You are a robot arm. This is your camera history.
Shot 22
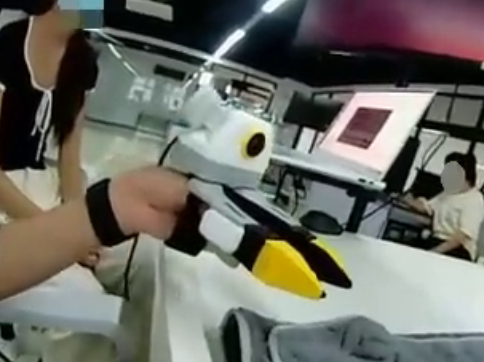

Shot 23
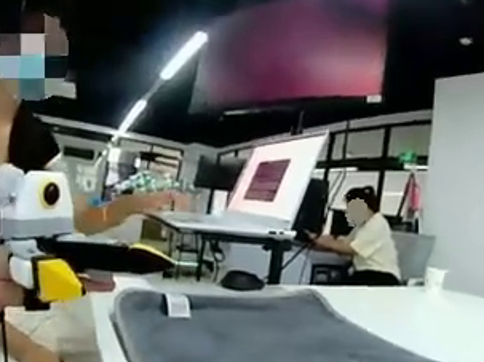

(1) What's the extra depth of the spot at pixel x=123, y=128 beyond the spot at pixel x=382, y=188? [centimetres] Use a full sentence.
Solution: How much farther the spot at pixel x=123, y=128 is than the spot at pixel x=382, y=188 from the camera: 203.4 centimeters.
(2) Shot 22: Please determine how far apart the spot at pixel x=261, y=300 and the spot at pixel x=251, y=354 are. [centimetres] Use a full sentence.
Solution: In the real scene, the spot at pixel x=261, y=300 and the spot at pixel x=251, y=354 are separated by 12.0 centimeters, point to point.
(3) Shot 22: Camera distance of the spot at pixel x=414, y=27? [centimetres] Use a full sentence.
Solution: Relative to the camera, the spot at pixel x=414, y=27 sits at a depth of 61.6 centimeters.
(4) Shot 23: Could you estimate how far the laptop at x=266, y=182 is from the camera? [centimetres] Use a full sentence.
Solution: The distance from the camera to the laptop at x=266, y=182 is 86.1 centimeters.
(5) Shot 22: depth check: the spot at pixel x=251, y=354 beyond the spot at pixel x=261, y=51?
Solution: No
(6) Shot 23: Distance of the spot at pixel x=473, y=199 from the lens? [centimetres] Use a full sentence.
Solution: From where the picture was taken, the spot at pixel x=473, y=199 is about 233.0 centimeters away.
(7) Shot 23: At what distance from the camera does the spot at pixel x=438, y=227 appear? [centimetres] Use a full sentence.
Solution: Measured from the camera, the spot at pixel x=438, y=227 is 252.9 centimeters away.
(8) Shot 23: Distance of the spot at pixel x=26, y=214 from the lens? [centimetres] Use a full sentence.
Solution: From where the picture was taken, the spot at pixel x=26, y=214 is about 25.5 centimeters away.
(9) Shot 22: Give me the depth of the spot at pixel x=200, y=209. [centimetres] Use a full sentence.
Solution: Measured from the camera, the spot at pixel x=200, y=209 is 26.5 centimeters away.
